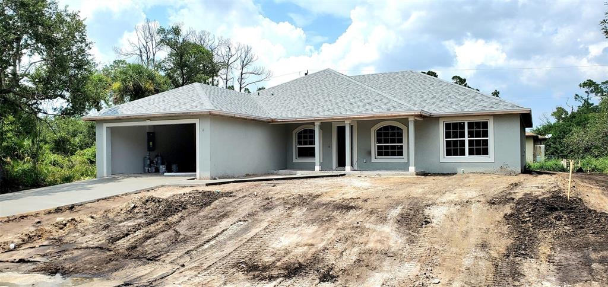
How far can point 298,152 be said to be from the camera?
2036cm

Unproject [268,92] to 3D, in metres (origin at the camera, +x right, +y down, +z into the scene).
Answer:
(-1.91, -2.74, 22.95)

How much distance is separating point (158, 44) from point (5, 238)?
114ft

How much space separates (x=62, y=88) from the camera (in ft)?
56.7

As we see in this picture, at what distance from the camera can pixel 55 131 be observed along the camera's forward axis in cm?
2233

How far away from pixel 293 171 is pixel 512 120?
8.99 metres

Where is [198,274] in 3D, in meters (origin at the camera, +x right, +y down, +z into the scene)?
(-1.64, 2.05, 6.62)

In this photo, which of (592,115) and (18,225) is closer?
(18,225)

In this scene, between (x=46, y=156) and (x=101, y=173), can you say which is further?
(x=46, y=156)

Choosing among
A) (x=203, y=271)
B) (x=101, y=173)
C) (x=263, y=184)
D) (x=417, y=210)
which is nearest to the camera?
(x=203, y=271)

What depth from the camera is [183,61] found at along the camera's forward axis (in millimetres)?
36875

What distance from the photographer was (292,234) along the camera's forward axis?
8.35m

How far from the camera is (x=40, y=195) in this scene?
13094 millimetres

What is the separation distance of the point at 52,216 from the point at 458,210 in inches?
381

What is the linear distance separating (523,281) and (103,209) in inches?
391

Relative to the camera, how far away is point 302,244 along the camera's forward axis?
7.78m

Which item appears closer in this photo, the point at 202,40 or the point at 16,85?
the point at 16,85

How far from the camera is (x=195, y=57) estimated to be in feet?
121

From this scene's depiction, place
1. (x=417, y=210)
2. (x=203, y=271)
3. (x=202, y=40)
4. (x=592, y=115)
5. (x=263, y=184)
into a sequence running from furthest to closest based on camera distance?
(x=202, y=40), (x=592, y=115), (x=263, y=184), (x=417, y=210), (x=203, y=271)

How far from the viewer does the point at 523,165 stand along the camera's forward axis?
1978 centimetres

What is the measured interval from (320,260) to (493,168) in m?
12.1

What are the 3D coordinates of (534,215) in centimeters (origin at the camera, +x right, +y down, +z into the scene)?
(459, 144, 846)

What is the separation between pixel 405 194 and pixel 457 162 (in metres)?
6.81
